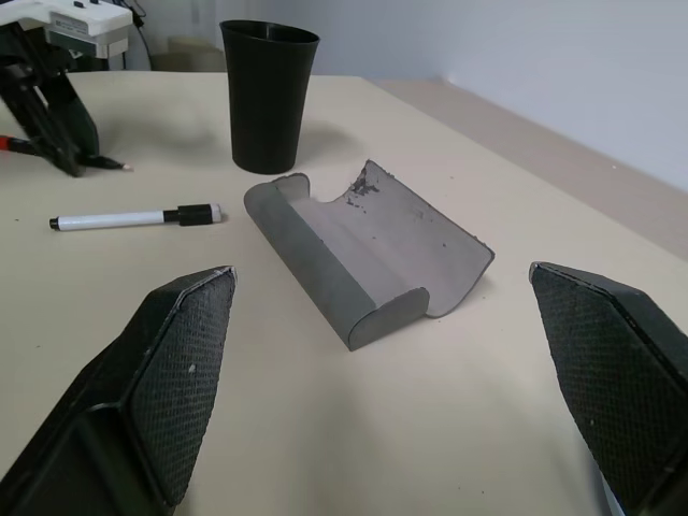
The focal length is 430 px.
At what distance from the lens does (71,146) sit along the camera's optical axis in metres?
0.331

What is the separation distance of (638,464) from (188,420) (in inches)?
2.82

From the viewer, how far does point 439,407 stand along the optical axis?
223 millimetres

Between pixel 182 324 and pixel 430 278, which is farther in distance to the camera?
pixel 430 278

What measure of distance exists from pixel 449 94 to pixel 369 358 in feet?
2.142

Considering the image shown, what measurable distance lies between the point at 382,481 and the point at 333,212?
0.221 metres

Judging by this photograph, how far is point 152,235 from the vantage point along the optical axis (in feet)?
0.994

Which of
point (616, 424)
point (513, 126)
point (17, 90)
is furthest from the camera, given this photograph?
point (513, 126)

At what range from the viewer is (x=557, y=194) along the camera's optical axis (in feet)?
1.560

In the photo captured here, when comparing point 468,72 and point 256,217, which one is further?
point 468,72

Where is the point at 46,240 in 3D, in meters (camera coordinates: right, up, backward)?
(-0.196, 0.011, -0.281)

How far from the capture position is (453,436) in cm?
21.0

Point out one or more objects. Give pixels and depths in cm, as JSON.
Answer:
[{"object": "case", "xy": [366, 253], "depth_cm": 32.0}]

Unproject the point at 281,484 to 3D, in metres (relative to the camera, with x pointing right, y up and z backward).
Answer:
(-0.025, -0.096, -0.178)

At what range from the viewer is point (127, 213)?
0.991ft

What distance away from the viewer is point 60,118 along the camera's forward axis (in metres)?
0.322

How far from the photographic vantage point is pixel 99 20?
267 mm

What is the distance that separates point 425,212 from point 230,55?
0.634 ft
